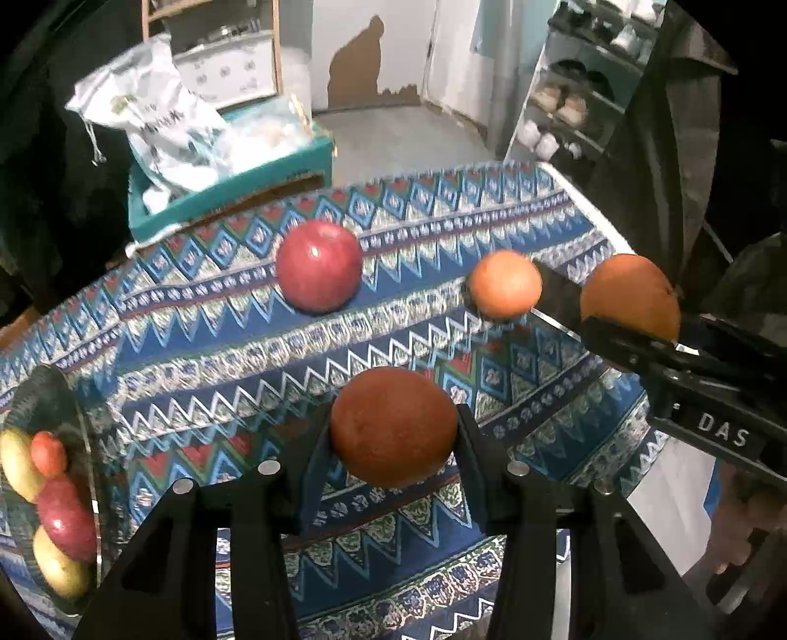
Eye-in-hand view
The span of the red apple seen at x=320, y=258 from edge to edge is 0.064 m.
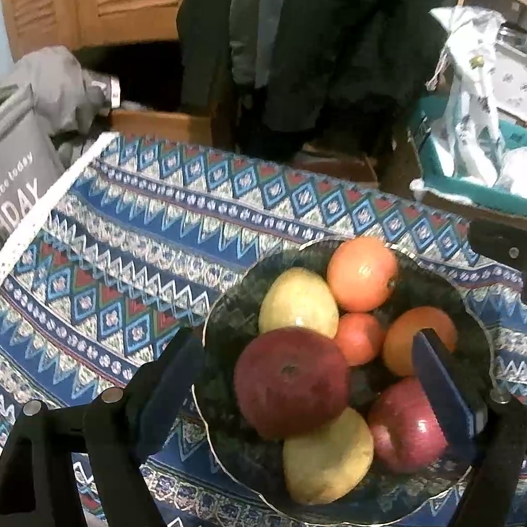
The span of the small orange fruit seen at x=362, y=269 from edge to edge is 0.058 m.
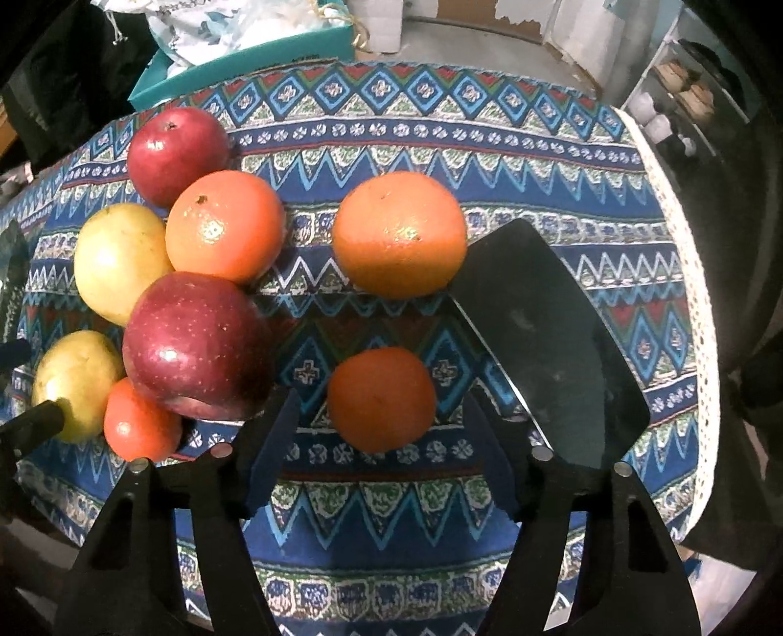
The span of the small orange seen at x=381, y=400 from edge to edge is 0.043 m.
